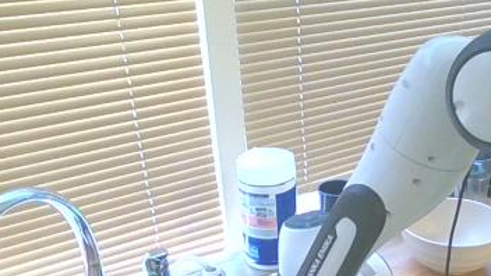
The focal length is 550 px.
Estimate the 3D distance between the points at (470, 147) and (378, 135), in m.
0.094
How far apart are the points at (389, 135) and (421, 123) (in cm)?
4.2
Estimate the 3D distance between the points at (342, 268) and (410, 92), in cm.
20.4
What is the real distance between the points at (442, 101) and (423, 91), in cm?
2.1
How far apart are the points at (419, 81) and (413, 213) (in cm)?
14.2
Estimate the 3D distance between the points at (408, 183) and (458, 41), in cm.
14.7
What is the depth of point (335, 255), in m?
0.609
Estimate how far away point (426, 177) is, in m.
0.558
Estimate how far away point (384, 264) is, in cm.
74.3
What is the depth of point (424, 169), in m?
0.552
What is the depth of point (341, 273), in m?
0.609
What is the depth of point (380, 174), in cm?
57.6
